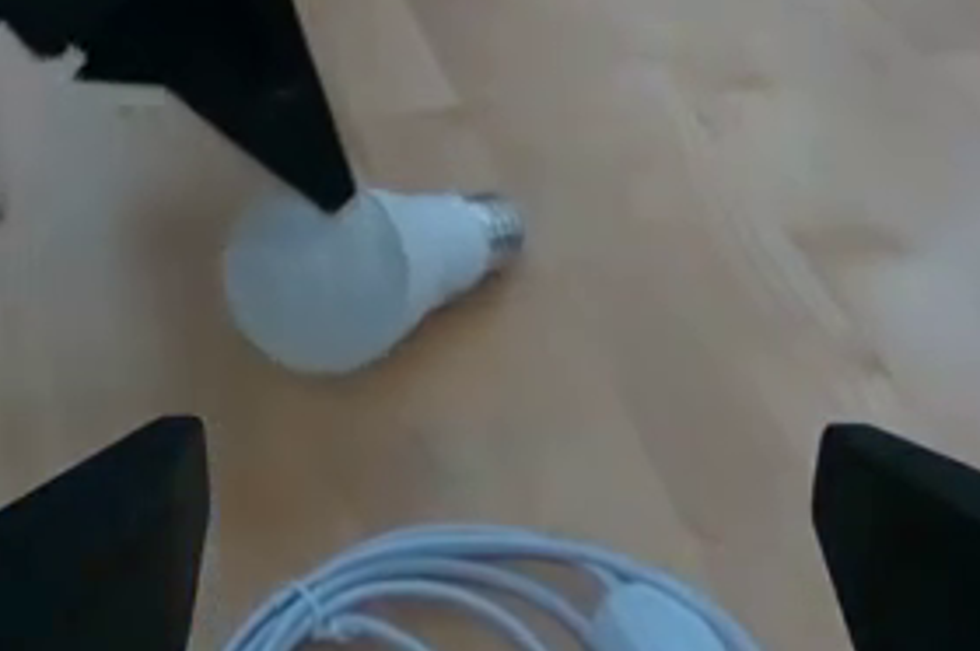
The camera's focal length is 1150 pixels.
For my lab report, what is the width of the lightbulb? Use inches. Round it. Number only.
2
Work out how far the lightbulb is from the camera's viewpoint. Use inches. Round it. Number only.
13
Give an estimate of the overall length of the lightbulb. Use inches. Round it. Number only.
3
